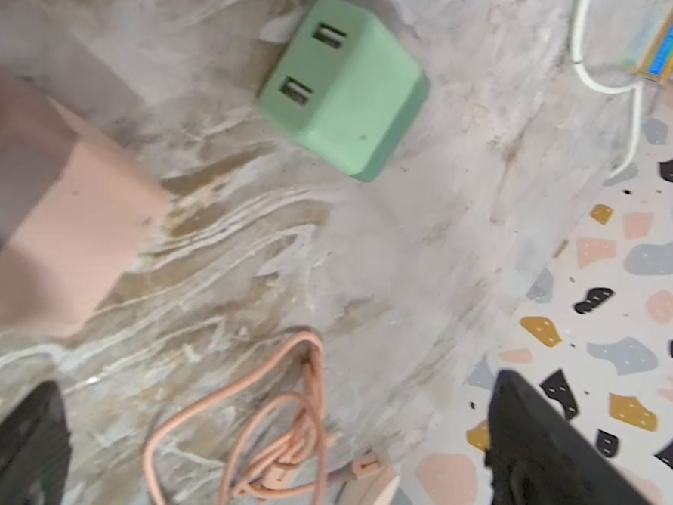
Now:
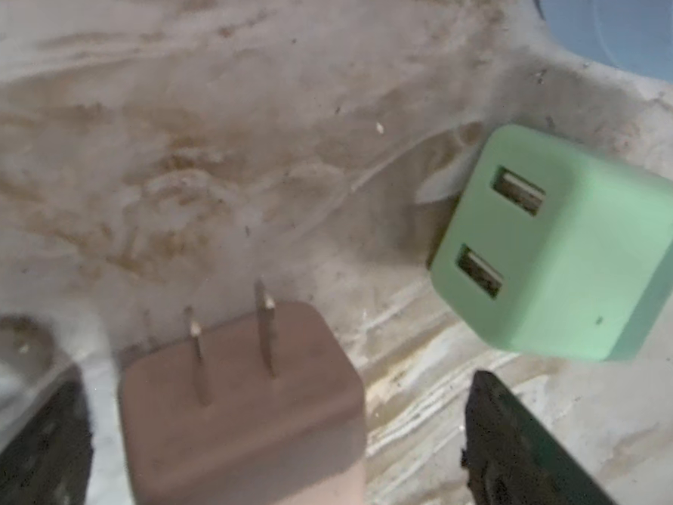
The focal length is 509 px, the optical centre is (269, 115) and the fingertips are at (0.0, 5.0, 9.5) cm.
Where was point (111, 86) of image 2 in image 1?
out of view
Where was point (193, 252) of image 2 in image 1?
[97, 8]
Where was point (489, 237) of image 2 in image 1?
[306, 68]
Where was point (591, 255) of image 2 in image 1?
[367, 84]
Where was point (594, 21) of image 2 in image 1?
out of view
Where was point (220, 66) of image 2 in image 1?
out of view
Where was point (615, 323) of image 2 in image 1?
[372, 142]
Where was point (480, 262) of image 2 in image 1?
[297, 87]
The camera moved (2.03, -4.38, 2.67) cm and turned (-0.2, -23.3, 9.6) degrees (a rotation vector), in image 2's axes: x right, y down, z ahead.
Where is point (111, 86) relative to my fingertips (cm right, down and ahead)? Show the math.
Same point in image 1: out of view, so can't triangulate
Depth by eye ≈ 7.9 cm
Right of the camera = (x - centre x) × depth / focal length = (111 - 269) × 7.9 / 509 = -2.5 cm
Down from the camera = (y - centre y) × depth / focal length = (86 - 115) × 7.9 / 509 = -0.5 cm
From the fingertips = (right, down, depth) - fingertips = (-2.5, -0.5, 7.9) - (0.0, 5.0, 9.5) = (-2.5, -5.5, -1.6) cm
If I closed now, would that point be between the fingertips? no
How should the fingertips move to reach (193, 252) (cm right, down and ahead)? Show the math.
Same point in image 1: (97, 8)
Lens distortion: small
With the camera's turn undone = (97, 8) rotated by (0.2, 23.3, -9.6) degrees = (295, 24)
Shift in y = 24 - 252 = -228 px
Pixels from centre = 24 - 115 = -91 px
Depth = (focal length × move down - pixels from centre × move ahead) / shift = (509 × (-4.38) - (-91) × 2.67) / (-228) = (-2229.42 - (-242.97)) / (-228) = -1986.45 / (-228) = 8.7 cm
Right of the camera = (x - centre x) × depth / focal length = (193 - 269) × 8.7 / 509 = -1.3 cm
Down from the camera = (y - centre y) × depth / focal length = (252 - 115) × 8.7 / 509 = 2.3 cm
From the fingertips = (right, down, depth) - fingertips = (-1.3, 2.3, 8.7) - (0.0, 5.0, 9.5) = (-1.3, -2.7, -0.8) cm
If I closed now, would that point be between the fingertips? no
